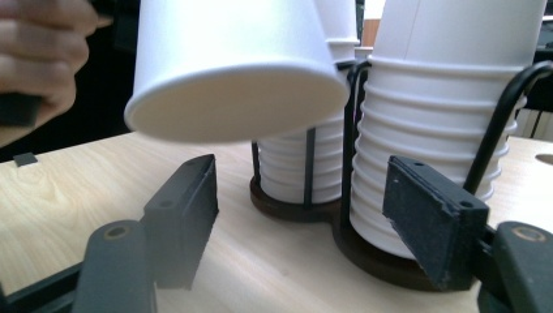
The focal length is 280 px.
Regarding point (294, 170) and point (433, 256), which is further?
point (294, 170)

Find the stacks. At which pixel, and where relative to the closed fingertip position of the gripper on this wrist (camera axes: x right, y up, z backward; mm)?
(442, 131), offset (77, 22, -33)

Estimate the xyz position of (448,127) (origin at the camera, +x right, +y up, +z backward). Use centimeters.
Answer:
(8.9, 1.6, -14.5)

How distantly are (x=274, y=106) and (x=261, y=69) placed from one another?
26mm

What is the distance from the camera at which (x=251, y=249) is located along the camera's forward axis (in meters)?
0.211

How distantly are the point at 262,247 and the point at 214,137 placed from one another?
11.5cm

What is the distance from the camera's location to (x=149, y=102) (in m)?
0.090

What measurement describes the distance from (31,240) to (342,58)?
28.0 centimetres

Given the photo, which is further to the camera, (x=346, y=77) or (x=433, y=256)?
(x=346, y=77)

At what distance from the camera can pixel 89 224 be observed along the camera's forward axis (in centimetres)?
24.3

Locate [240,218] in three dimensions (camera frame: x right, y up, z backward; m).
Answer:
(-0.030, -0.054, -0.248)

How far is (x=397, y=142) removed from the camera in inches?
6.38

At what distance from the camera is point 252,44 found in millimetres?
82

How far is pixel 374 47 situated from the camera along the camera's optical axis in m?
0.176

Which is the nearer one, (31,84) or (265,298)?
(31,84)

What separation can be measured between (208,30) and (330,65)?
4.0cm

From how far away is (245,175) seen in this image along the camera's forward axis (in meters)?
0.327

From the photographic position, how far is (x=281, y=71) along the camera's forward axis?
0.084 meters
